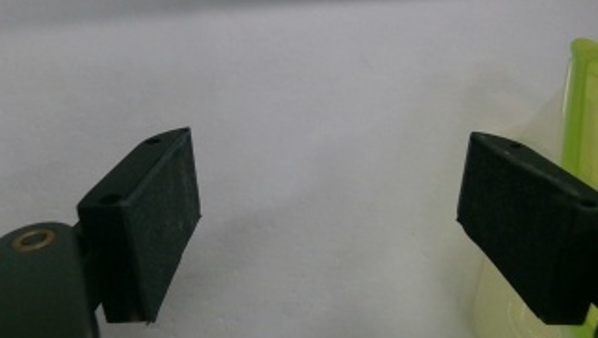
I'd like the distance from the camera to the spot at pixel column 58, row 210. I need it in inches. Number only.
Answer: 4.7
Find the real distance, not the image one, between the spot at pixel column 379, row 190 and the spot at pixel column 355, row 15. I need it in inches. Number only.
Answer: 4.2
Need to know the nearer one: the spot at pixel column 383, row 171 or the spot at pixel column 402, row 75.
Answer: spot at pixel column 383, row 171
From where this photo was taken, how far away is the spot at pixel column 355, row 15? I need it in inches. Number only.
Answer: 8.6
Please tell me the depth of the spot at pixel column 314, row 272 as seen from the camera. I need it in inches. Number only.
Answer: 5.3
